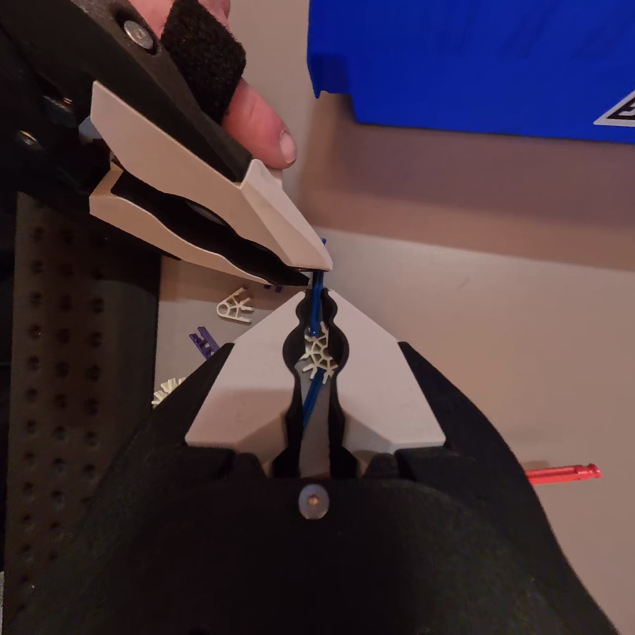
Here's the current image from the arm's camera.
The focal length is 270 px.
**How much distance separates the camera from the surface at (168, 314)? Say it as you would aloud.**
eighteen centimetres

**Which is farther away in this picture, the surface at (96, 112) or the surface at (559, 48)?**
the surface at (559, 48)

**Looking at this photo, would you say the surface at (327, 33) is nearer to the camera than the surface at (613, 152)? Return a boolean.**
true

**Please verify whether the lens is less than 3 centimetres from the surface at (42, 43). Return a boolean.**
false

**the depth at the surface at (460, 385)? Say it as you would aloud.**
fifteen centimetres

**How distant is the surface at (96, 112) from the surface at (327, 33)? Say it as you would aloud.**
nine centimetres

